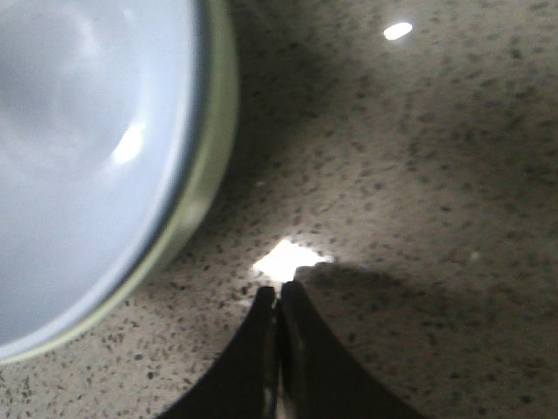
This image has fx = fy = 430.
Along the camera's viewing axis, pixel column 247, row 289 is 14 cm out.
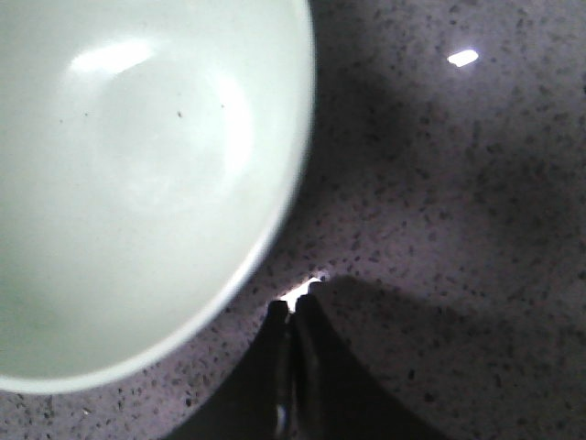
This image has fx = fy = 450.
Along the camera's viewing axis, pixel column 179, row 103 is 15 cm out.
